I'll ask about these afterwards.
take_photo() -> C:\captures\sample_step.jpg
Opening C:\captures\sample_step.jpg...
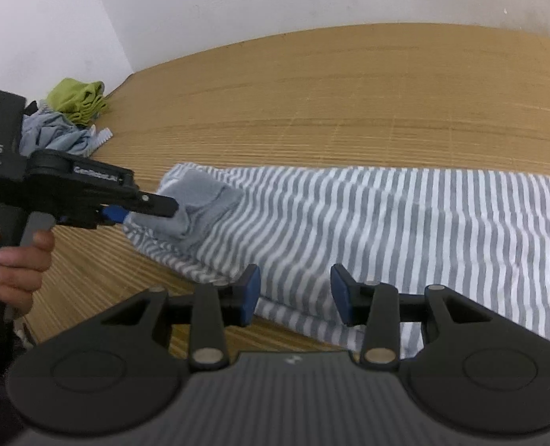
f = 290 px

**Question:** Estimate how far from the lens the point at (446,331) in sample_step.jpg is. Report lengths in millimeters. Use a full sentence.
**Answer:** Relative to the camera, the point at (446,331) in sample_step.jpg sits at a depth of 63 mm.

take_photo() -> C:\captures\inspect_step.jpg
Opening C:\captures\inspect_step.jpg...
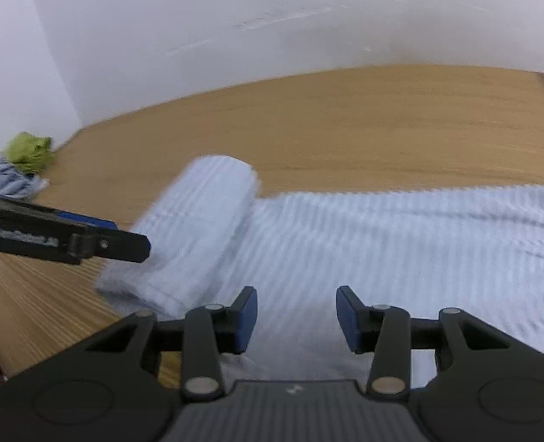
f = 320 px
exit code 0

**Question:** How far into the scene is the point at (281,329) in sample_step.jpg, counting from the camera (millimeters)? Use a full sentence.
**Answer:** The point at (281,329) in sample_step.jpg has a depth from the camera of 177 mm.

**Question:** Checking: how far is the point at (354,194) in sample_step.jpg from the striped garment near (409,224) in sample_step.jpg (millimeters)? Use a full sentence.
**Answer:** From the point at (354,194) in sample_step.jpg to the striped garment near (409,224) in sample_step.jpg it is 49 mm.

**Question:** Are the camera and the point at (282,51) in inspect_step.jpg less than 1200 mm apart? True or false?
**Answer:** True

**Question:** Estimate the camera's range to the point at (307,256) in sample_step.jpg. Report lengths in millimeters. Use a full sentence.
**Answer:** Relative to the camera, the point at (307,256) in sample_step.jpg sits at a depth of 198 mm.

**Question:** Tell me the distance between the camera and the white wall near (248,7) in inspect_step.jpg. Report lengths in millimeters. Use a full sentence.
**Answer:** The estimated depth of the white wall near (248,7) in inspect_step.jpg from the camera is 668 mm.

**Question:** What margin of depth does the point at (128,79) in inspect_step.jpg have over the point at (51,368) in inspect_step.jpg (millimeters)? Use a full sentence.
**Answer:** The front-to-back separation from the point at (51,368) in inspect_step.jpg back to the point at (128,79) in inspect_step.jpg is 839 mm.

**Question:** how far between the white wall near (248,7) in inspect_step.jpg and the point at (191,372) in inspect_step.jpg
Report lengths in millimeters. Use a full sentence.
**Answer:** The Euclidean distance from the white wall near (248,7) in inspect_step.jpg to the point at (191,372) in inspect_step.jpg measures 828 mm.

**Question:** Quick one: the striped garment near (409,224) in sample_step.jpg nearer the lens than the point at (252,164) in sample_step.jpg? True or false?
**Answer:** True

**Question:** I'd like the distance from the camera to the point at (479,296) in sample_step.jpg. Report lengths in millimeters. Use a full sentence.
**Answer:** The depth at the point at (479,296) in sample_step.jpg is 142 mm.

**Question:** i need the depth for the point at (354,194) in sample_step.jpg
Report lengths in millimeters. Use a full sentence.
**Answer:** Relative to the camera, the point at (354,194) in sample_step.jpg sits at a depth of 219 mm.

